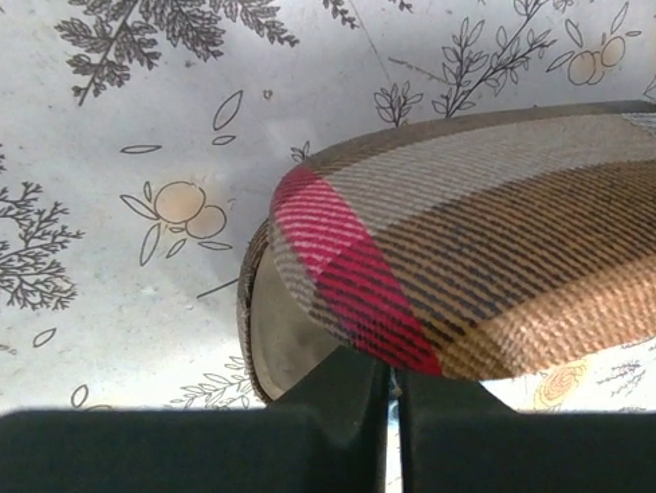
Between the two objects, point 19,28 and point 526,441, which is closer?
point 526,441

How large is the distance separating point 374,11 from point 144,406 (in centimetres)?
10.9

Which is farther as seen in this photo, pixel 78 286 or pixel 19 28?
pixel 78 286

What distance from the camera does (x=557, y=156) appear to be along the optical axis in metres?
0.087

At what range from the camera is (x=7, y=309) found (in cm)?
12.4

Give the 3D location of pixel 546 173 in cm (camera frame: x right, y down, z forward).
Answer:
(3.3, -1.1, 8.3)

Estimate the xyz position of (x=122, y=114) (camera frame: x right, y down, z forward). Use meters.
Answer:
(-0.037, -0.024, 0.111)

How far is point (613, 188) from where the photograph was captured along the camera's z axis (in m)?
0.079

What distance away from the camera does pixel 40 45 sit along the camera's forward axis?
0.100 meters

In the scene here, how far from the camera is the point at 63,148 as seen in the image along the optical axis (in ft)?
0.364

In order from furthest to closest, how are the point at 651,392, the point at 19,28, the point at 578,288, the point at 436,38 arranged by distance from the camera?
the point at 651,392 > the point at 436,38 > the point at 19,28 > the point at 578,288

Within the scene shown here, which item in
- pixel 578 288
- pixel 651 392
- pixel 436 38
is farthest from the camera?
pixel 651 392

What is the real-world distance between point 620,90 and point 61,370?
15.8cm

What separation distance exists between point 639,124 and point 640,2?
0.198 ft

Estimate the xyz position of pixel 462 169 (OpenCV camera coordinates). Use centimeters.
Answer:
(2.0, -1.2, 8.5)

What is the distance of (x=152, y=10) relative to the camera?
103mm

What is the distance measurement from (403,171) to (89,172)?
63 mm

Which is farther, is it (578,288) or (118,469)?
(578,288)

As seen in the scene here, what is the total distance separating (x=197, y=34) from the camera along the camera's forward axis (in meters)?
0.108

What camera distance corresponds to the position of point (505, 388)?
208 mm

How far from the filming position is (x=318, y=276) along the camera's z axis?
78 millimetres

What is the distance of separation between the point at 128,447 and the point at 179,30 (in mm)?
89

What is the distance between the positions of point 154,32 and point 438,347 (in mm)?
75
